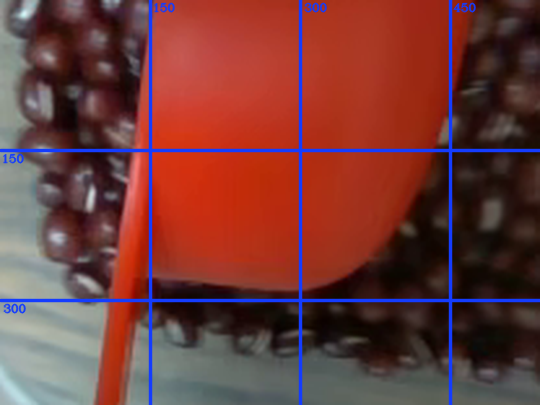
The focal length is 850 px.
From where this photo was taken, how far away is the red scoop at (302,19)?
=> 9.7cm
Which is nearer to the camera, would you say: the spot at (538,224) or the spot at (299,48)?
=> the spot at (299,48)
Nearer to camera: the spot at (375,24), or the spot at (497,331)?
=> the spot at (375,24)
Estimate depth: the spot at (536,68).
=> 12.6cm
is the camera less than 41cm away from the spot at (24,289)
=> yep
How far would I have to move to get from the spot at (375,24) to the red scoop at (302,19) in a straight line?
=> 0.9cm
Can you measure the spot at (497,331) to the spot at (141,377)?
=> 7.4cm
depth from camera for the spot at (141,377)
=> 17.1cm
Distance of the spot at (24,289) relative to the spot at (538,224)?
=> 9.6cm
